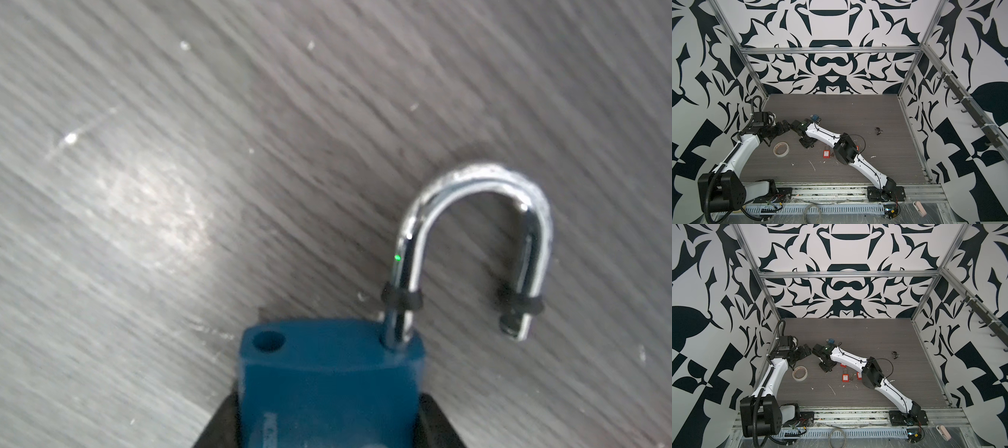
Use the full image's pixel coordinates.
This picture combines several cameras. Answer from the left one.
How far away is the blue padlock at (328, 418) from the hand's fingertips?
0.018 meters.
